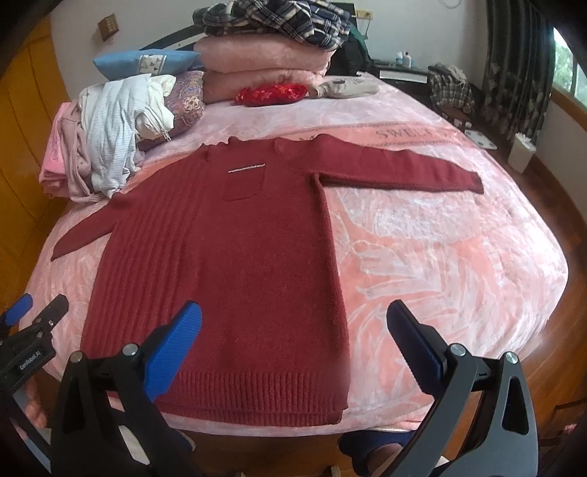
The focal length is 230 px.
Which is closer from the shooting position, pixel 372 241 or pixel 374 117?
pixel 372 241

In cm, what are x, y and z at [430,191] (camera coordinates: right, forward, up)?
(27.0, 38.0, 9.8)

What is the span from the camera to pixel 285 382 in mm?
214

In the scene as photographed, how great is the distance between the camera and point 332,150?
45.8 centimetres

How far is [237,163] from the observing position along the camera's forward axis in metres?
0.491

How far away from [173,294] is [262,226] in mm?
183

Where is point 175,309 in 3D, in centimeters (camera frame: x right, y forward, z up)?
(-17.7, 29.1, -10.2)

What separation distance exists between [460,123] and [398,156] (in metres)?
1.596

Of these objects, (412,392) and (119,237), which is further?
(119,237)

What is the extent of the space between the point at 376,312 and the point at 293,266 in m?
0.130

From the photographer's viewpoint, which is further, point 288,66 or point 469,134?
point 469,134

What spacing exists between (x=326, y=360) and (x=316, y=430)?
0.104 metres

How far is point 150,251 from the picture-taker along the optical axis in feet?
1.185

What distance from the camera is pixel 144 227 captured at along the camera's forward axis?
402 mm

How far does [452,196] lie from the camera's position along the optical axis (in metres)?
0.371

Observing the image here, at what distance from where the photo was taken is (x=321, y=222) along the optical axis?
34.7 cm

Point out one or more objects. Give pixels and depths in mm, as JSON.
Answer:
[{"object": "dark red knit sweater", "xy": [228, 268], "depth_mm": 326}]

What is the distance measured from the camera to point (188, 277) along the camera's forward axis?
32.4 cm
